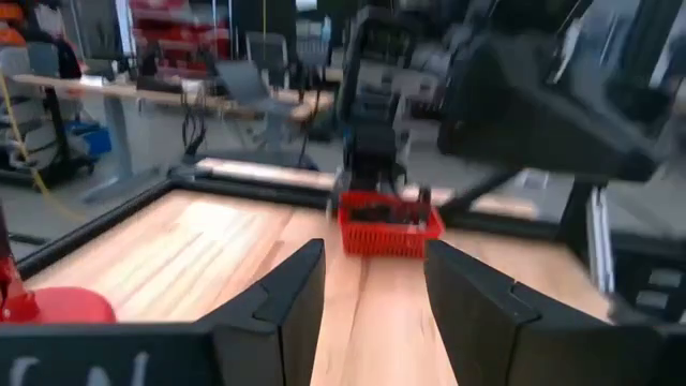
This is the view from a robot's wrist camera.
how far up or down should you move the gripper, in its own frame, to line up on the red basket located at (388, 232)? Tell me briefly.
Move the gripper 16.1 cm down.
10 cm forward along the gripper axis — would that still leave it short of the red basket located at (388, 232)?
Yes.
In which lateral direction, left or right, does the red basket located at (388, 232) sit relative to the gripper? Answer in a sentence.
In the photo, the red basket located at (388, 232) is found to the right of the gripper.
